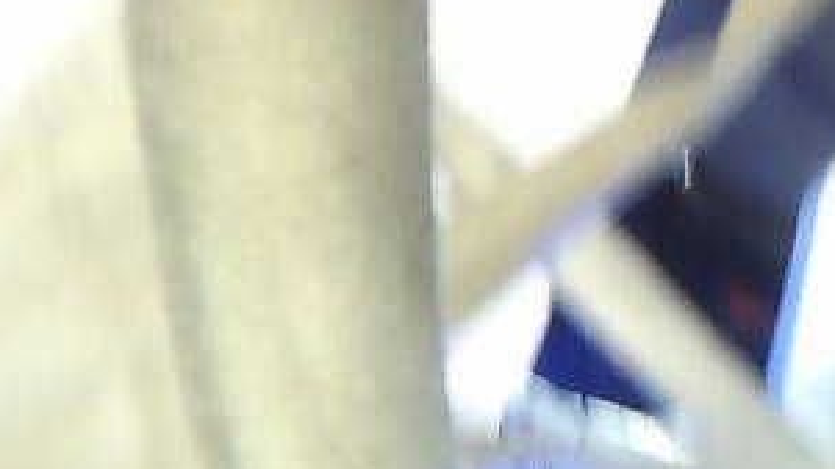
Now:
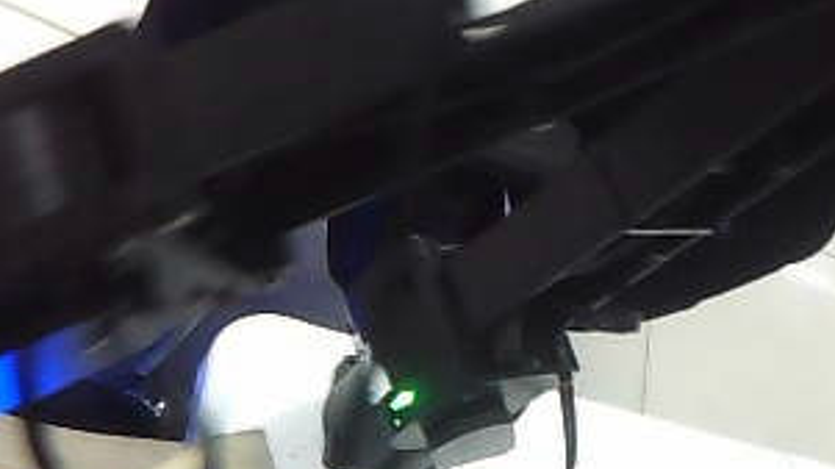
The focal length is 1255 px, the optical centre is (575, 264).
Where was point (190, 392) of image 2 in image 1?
[794, 251]
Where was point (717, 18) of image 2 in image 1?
moved
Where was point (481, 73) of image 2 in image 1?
moved
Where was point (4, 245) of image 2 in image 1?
moved
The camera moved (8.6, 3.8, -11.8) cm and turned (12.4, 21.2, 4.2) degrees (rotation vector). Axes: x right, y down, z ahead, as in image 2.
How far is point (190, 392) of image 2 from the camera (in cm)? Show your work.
In image 1: (794, 251)
Lens distortion: small
Corrected for the turn = (794, 251) rotated by (-12.4, -21.2, -4.2) degrees = (331, 531)
Parallax in x = 331 - 190 = 141 px
Pixels from centre = 331 - 575 = -244 px
Depth = (focal length · move right - pixels from centre · move ahead) / parallax = (1255 · 8.6 - (-244) · (-11.8)) / 141 = (10793 - 2879.2) / 141 = 7913.8 / 141 = 56.1 cm
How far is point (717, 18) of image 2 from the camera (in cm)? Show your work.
In image 1: it moved, so can't triangulate
Depth by eye ≈ 29.0 cm
